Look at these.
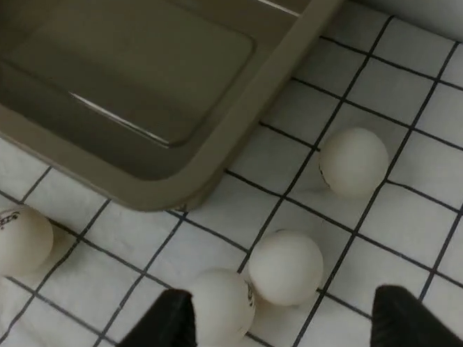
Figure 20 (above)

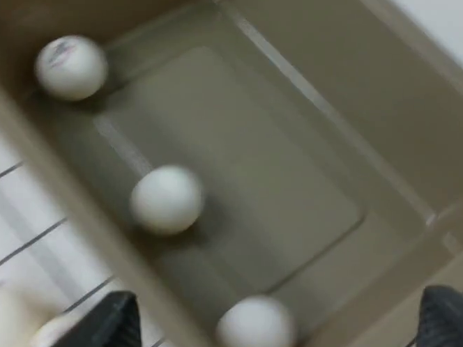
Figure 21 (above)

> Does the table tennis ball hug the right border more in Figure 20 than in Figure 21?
yes
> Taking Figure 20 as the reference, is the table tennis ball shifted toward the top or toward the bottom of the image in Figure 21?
toward the top
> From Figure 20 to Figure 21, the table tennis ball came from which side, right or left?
right
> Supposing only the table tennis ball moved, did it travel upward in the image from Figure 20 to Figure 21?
yes
